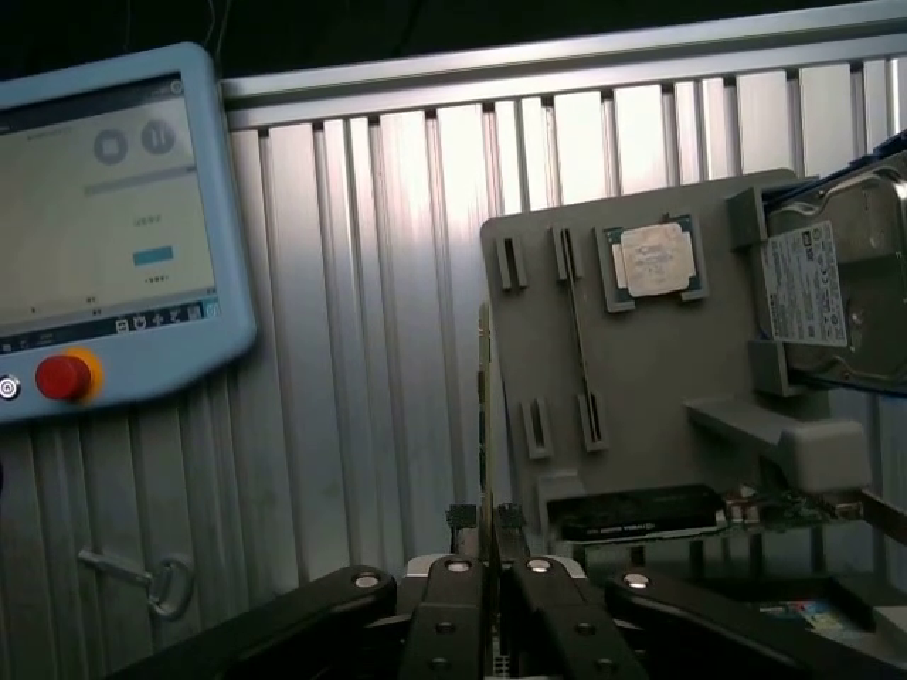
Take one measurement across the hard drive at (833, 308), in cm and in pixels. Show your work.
Real span ≈ 10.7 cm
Opposite edges: (833, 174), (833, 384)
Span in the image = 384 - 174 = 210 px
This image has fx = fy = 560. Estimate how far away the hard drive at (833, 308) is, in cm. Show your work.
Distance from the camera = focal length × real span / span in the image = 560 × 10.7 / 210 = 28.5 cm
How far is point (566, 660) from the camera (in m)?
0.07
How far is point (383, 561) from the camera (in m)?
0.39
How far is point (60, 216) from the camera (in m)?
0.38
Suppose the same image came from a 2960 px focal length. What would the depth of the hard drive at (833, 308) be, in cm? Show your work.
Distance from the camera = focal length × real span / span in the image = 2960 × 10.7 / 210 = 150.8 cm
